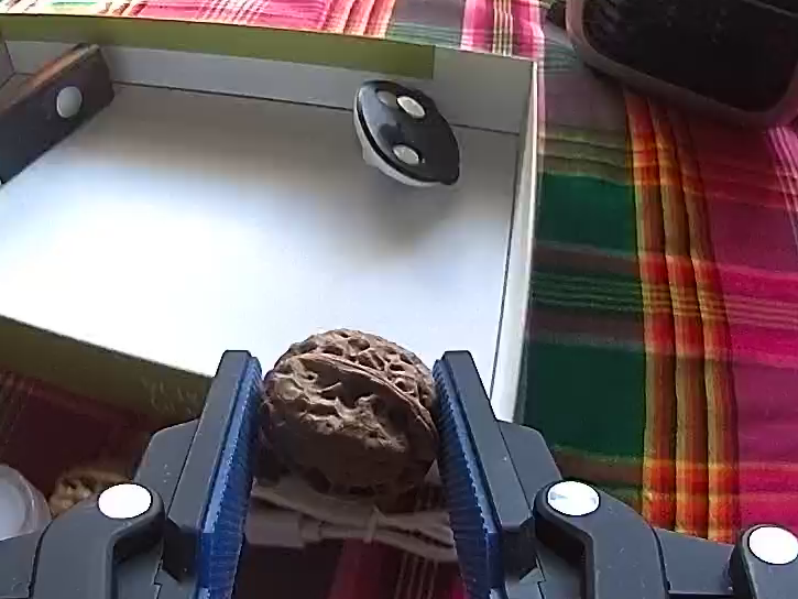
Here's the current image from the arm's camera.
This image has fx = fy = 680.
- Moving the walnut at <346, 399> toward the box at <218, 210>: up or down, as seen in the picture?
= up
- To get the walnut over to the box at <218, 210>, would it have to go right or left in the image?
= left
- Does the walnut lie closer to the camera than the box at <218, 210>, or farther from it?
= closer
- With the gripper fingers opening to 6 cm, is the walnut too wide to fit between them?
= no
